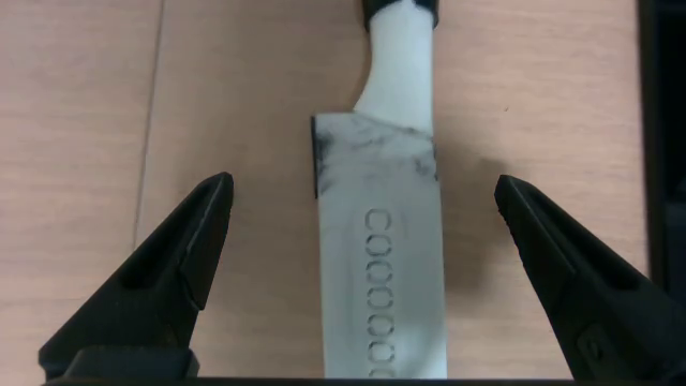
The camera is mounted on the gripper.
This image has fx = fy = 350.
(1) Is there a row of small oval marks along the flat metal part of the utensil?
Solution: Yes, there is.
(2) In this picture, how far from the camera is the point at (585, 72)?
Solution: Approx. 15.6 centimeters
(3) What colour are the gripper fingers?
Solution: The gripper fingers are black.
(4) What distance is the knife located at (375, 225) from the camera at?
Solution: Approx. 12.5 centimeters
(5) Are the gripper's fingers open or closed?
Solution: Open.
